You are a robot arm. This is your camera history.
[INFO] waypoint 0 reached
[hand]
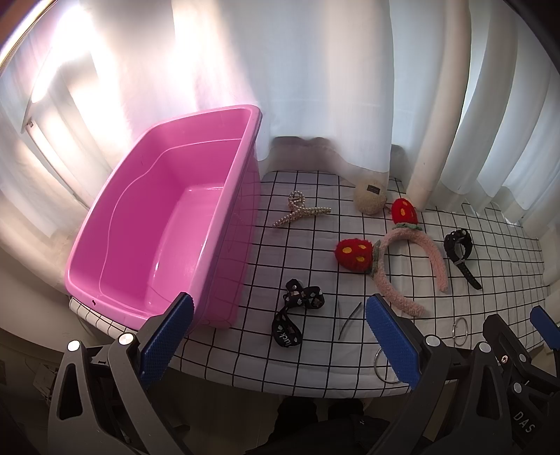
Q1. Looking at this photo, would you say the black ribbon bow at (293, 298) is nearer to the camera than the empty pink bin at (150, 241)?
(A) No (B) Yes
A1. B

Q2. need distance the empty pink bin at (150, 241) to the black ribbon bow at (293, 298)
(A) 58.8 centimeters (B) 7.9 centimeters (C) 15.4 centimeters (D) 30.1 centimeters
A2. D

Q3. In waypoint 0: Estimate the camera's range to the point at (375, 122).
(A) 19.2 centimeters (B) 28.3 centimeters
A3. B

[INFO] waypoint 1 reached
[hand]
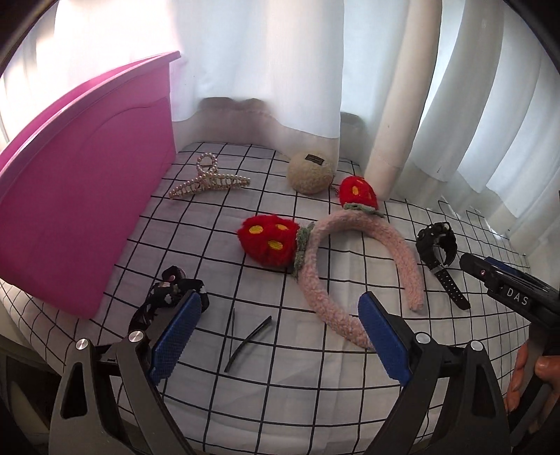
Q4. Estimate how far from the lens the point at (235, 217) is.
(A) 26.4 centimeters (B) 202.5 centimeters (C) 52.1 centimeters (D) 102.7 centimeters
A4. A

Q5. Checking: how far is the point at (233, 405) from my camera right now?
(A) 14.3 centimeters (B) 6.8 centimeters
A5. A

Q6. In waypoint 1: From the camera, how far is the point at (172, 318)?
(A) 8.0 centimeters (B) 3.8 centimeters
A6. A

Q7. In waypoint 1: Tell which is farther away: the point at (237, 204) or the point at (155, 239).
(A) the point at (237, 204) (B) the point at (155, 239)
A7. A

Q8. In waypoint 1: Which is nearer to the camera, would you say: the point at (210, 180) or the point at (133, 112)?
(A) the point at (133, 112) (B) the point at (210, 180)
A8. A

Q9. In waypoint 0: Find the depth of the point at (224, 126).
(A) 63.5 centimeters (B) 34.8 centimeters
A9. B

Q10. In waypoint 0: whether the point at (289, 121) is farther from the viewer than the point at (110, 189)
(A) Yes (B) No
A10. A

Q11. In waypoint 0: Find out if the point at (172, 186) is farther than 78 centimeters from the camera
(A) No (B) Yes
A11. A

